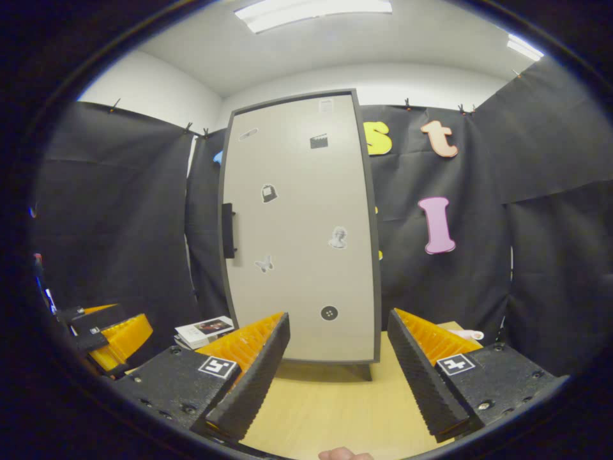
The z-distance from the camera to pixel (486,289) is 753 millimetres.
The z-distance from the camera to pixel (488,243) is 763 millimetres.
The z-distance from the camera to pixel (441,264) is 870 millimetres.
